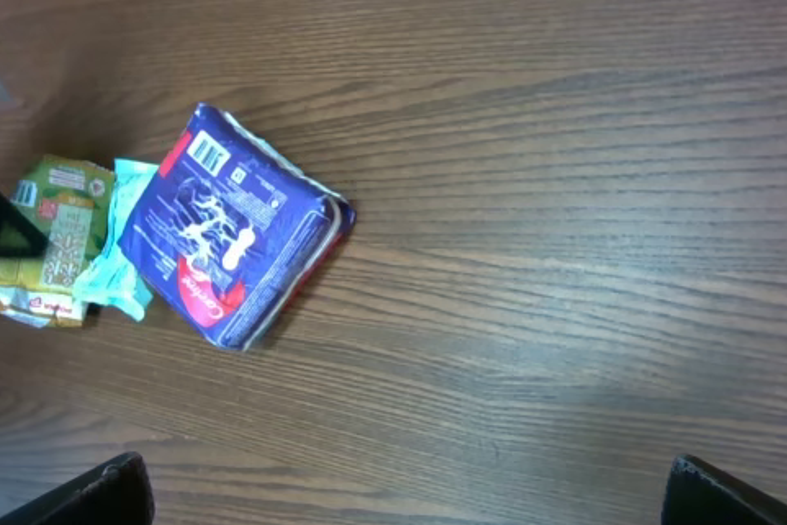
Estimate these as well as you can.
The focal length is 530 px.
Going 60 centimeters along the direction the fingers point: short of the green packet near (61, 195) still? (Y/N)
N
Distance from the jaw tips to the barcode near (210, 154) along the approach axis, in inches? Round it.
11 inches ahead.
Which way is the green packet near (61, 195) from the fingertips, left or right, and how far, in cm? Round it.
I'd say 27 centimeters left.
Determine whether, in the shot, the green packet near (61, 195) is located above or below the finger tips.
The green packet near (61, 195) appears above the finger tips in the shot.
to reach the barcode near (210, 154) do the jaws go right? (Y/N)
N
